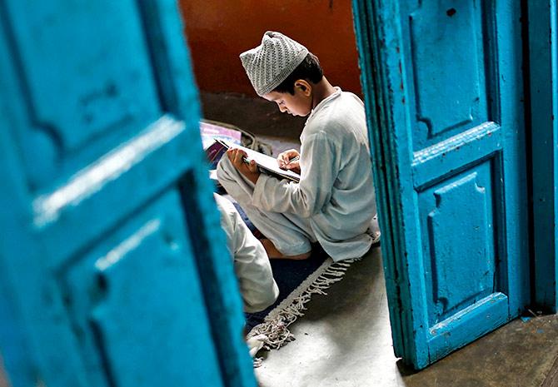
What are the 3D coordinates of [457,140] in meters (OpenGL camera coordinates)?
(0.62, 0.19, -2.76)

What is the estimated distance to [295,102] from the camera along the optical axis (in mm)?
3852

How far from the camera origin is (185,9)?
20.3 ft

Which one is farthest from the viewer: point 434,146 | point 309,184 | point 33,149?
point 309,184

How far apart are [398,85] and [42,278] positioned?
4.84 feet

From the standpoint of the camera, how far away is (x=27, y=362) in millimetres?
1368

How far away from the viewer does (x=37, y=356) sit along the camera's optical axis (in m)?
1.37

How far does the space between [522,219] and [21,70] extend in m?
2.28

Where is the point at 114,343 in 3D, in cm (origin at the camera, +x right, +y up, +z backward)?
(-32, -29, -156)

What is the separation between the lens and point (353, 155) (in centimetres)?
366

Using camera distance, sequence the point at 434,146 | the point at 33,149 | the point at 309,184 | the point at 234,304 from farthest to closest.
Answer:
the point at 309,184
the point at 434,146
the point at 234,304
the point at 33,149

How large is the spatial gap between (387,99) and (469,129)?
16.9 inches

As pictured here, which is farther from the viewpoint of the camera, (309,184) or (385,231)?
(309,184)

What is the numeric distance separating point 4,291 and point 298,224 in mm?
2712

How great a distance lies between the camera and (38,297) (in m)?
1.37

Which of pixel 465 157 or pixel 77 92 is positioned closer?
pixel 77 92

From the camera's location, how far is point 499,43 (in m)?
2.73

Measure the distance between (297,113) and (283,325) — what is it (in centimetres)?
109

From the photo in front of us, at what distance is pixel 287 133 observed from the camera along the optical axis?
537cm

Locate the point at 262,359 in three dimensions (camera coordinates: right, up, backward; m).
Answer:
(-0.07, -0.69, -3.32)

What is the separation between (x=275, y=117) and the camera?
566 cm

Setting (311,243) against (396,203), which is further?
(311,243)

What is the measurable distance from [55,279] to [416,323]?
6.07ft
